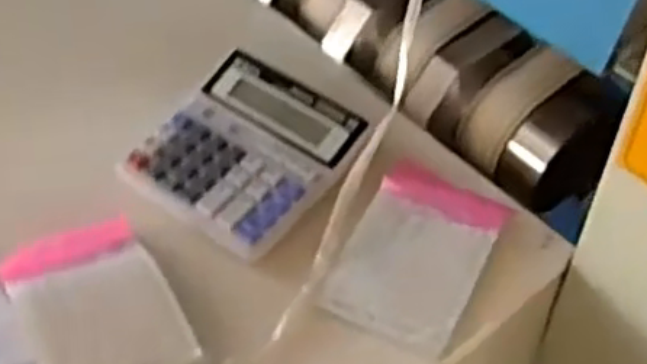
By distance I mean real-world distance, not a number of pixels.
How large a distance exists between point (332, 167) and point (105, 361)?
0.239 meters

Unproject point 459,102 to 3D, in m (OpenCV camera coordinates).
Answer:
(0.123, -0.072, 0.846)

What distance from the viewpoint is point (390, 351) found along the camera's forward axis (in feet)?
2.230

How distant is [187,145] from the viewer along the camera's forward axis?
79.7 centimetres

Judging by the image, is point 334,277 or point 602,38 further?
point 334,277

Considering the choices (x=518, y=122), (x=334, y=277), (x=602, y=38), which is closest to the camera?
(x=602, y=38)

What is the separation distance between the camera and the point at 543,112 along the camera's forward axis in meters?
0.820

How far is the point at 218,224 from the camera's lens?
0.743 meters

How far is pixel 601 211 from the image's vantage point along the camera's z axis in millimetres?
677

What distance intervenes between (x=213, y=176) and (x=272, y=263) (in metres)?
0.100

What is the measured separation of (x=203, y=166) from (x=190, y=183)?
0.020 meters

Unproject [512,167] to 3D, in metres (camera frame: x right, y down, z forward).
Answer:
(0.164, -0.013, 0.807)

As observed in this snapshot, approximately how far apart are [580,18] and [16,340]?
474mm

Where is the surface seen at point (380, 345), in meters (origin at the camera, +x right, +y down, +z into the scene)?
(0.042, 0.121, 0.684)

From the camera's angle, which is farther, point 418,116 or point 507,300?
point 418,116

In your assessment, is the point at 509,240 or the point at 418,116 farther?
the point at 418,116

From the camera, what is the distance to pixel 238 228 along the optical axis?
74.1 cm

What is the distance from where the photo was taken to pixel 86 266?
71.3cm

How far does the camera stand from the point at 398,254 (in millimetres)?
730

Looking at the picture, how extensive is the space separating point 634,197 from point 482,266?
132mm

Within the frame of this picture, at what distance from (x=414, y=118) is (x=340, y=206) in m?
0.129

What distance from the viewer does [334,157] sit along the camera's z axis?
0.781 metres

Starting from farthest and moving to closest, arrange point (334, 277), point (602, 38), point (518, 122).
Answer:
point (518, 122) > point (334, 277) > point (602, 38)
